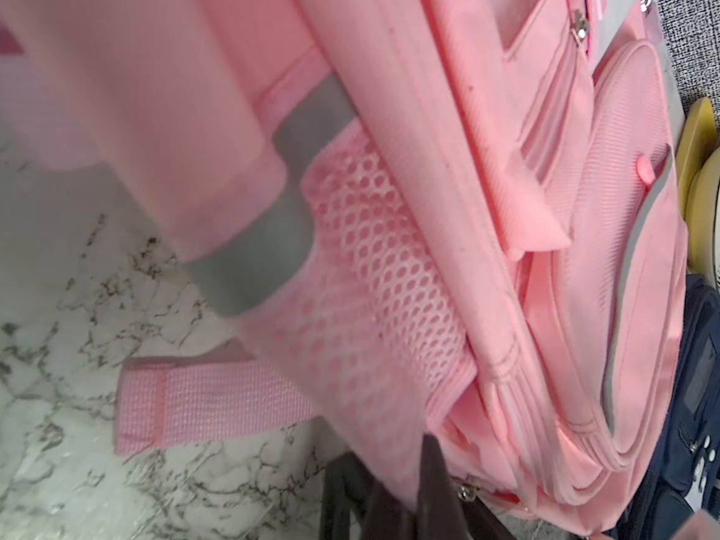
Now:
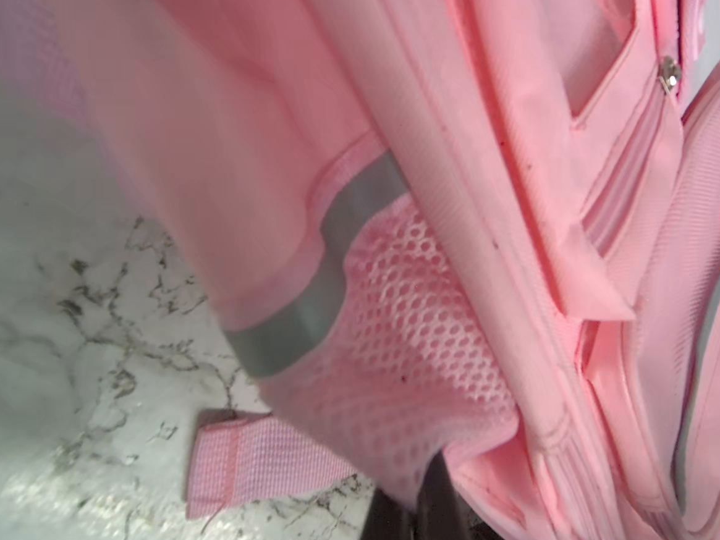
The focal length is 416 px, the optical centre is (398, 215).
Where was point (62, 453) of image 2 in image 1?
out of view
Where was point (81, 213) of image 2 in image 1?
[12, 278]
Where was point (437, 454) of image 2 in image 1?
moved
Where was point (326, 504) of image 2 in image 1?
[254, 538]
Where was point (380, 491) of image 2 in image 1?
on the gripper
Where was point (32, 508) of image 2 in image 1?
out of view
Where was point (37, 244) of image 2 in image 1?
out of view
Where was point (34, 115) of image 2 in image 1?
out of view
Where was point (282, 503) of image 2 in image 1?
out of view
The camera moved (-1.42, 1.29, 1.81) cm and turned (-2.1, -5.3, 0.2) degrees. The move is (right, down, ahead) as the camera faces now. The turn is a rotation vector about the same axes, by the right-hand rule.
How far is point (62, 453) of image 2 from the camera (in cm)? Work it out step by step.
Same point in image 1: out of view, so can't triangulate
Depth by eye ≈ 10.7 cm
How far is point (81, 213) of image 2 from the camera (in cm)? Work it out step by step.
Same point in image 1: (12, 278)
Lens distortion: small
With the camera's turn undone = (12, 278) rotated by (2.1, 5.3, -0.2) degrees = (80, 260)
Disparity in y = 260 − 213 = 47 px
Pixels from centre = 260 − 215 = 45 px
Depth = (focal length × move down − pixels from centre × move ahead) ÷ disparity = (416 × 1.29 − 45 × 1.81) ÷ 47 = (536.64 − 81.45) ÷ 47 = 455.19 ÷ 47 = 9.7 cm
